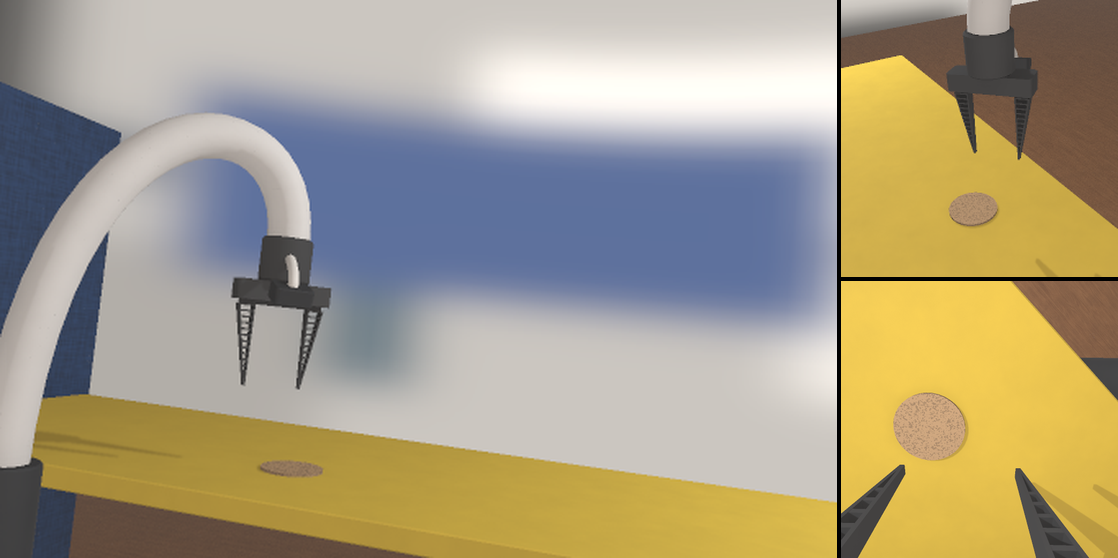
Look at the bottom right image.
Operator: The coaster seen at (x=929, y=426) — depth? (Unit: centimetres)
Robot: 24.6
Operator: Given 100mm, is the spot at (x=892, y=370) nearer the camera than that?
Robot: no
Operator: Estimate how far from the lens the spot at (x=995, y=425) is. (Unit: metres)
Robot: 0.250
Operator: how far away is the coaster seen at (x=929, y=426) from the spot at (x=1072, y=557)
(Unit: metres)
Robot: 0.202
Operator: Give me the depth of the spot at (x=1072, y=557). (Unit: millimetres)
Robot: 75
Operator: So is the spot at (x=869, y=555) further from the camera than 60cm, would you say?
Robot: no
